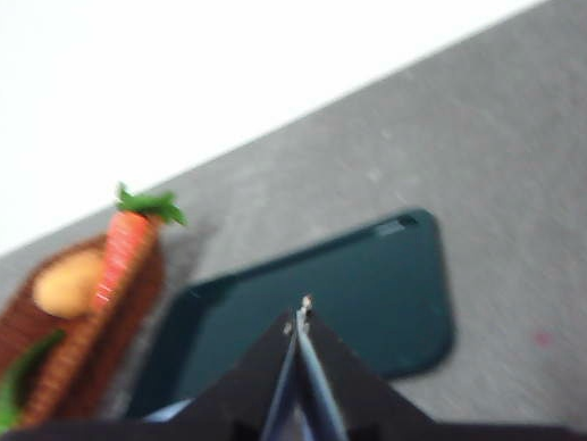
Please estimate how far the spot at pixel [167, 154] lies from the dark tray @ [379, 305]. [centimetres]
55.8
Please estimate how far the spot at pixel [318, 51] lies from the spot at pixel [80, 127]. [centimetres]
39.4
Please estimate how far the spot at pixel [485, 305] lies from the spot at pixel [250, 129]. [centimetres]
53.8
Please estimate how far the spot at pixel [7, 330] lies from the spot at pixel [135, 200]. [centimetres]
19.0
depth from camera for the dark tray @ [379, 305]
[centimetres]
36.1
